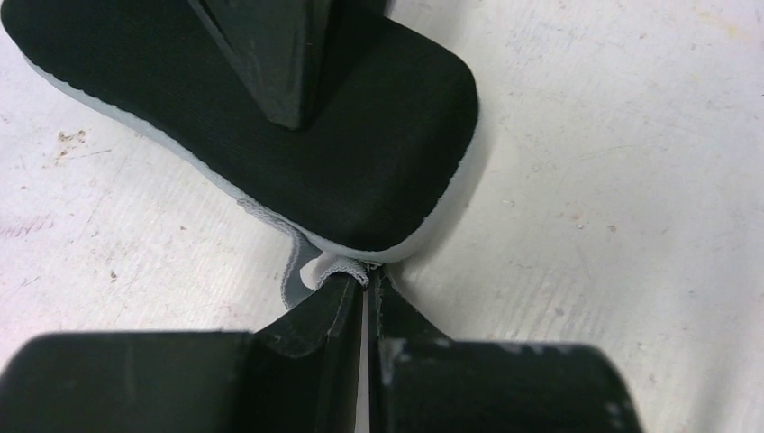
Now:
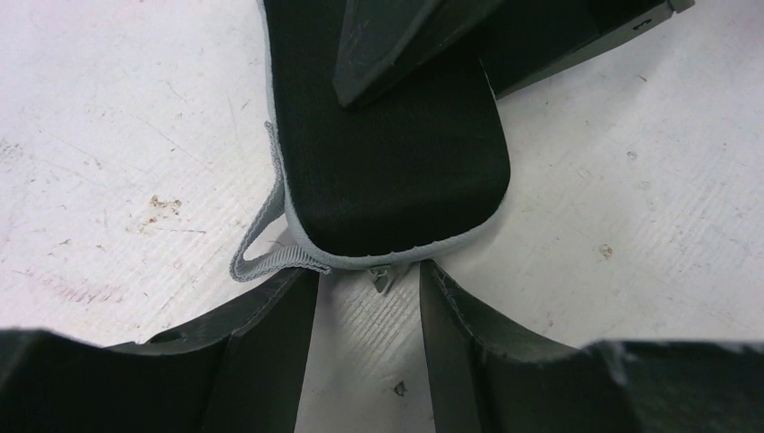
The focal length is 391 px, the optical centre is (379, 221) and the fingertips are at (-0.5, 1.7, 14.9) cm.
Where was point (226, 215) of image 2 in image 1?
[125, 131]
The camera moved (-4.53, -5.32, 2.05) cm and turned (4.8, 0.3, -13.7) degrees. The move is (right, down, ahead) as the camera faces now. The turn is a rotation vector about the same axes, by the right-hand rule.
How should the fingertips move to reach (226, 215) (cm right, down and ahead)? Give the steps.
Same point in image 1: (125, 131)
Lens distortion: small
Without the rotation = (125, 131) rotated by (-4.8, -0.3, 13.7) degrees = (152, 108)
Disparity in y = 108 − 215 = -107 px
Pixels from centre = 108 − 221 = -113 px
Depth = (focal length × move down − pixels from centre × move ahead) / disparity = (391 × (-5.32) − (-113) × 2.05) / (-107) = (-2080.12 − (-231.65)) / (-107) = -1848.47 / (-107) = 17.3 cm
Right of the camera = (x − centre x) × depth / focal length = (226 − 379) × 17.3 / 391 = -6.8 cm
Down from the camera = (y − centre y) × depth / focal length = (215 − 221) × 17.3 / 391 = -0.3 cm
From the fingertips = (right, down, depth) − fingertips = (-6.8, -0.3, 17.3) − (-0.5, 1.7, 14.9) = (-6.3, -2.0, 2.4) cm
Between the fingers? no
